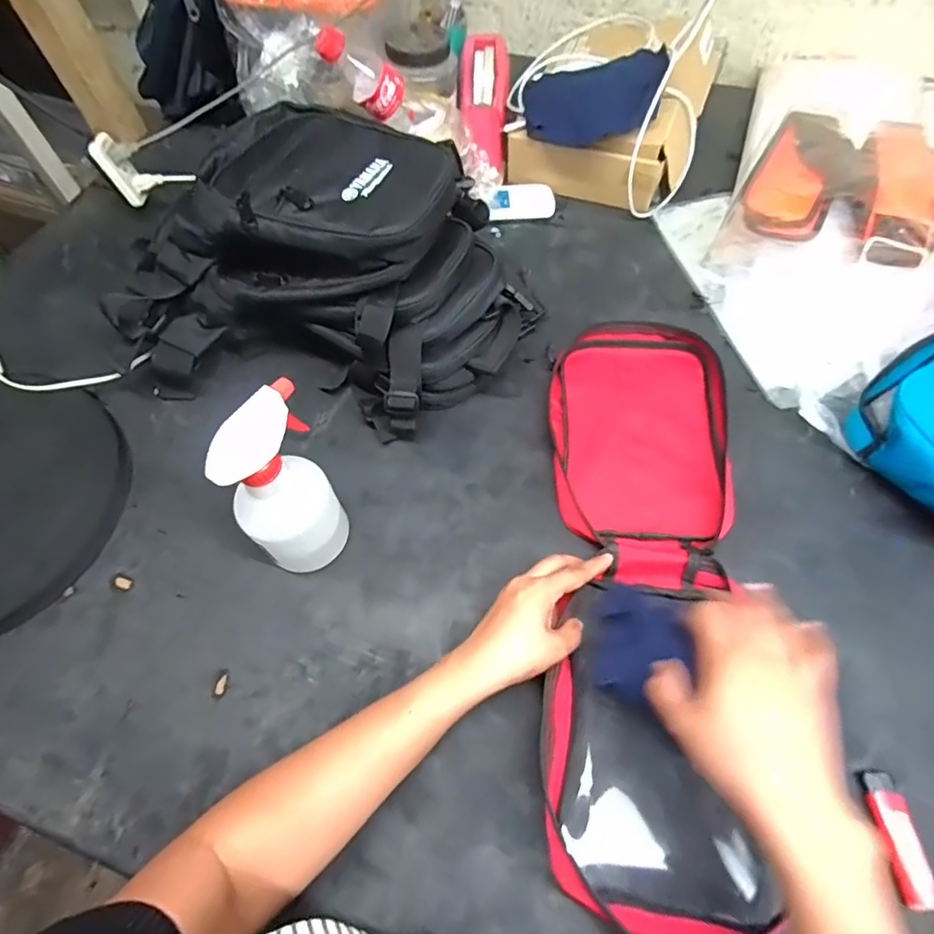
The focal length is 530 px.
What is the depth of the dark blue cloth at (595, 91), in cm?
66.5
